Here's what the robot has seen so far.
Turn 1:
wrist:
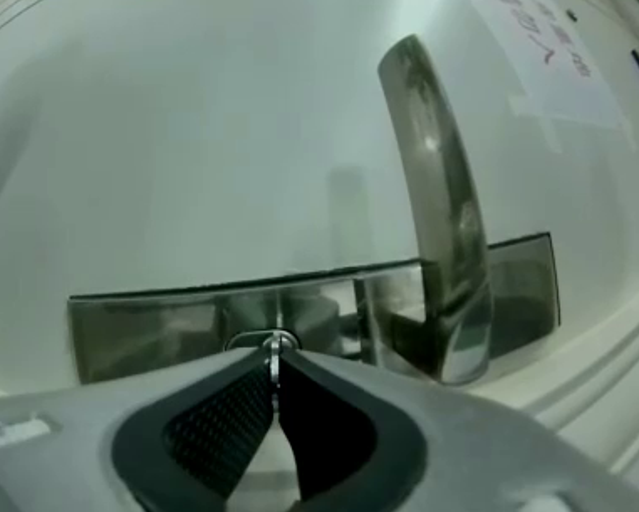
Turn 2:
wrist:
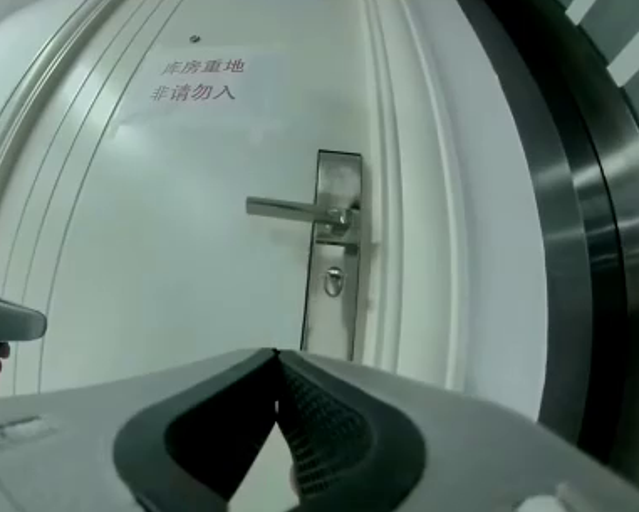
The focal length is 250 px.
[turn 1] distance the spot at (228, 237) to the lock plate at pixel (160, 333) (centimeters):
7
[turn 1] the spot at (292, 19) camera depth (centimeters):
15
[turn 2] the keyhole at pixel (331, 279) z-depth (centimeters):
34
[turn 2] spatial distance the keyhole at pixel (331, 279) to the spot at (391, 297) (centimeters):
8
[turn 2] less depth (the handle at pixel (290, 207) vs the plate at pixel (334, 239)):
handle
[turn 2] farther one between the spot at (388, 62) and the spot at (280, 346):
spot at (388, 62)
